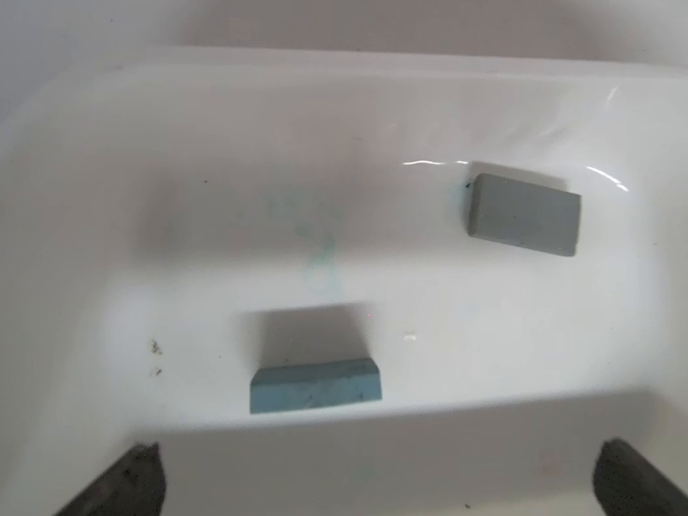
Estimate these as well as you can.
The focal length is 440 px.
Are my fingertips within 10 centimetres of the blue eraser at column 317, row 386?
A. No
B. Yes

B

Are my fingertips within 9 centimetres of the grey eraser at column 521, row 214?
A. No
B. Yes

A

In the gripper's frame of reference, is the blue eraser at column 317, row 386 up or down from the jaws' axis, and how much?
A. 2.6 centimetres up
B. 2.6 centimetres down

B

